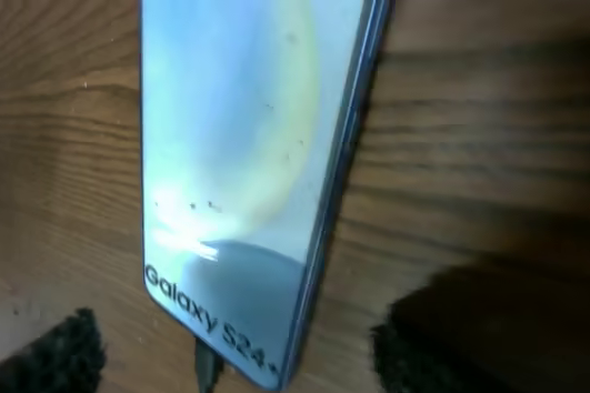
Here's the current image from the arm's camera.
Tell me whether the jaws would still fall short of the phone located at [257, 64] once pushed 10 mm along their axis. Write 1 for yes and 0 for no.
1
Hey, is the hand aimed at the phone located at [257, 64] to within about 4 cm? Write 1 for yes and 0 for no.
0
